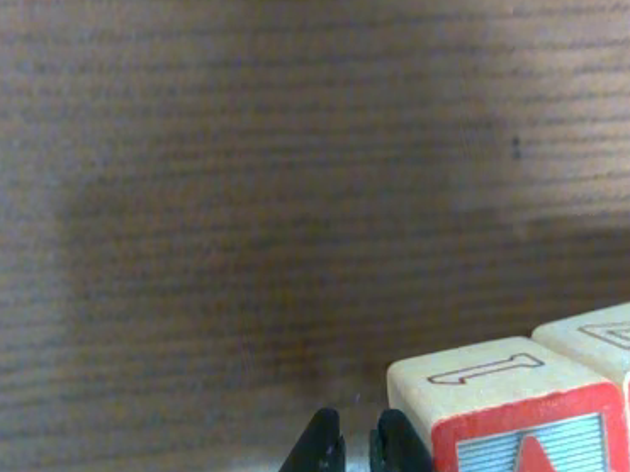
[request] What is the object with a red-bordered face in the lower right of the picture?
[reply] A toy block
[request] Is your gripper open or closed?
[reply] My gripper is slightly open, with a gap between the fingertips.
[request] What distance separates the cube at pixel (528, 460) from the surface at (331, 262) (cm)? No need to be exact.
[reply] 5
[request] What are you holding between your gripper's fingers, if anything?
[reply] Nothing
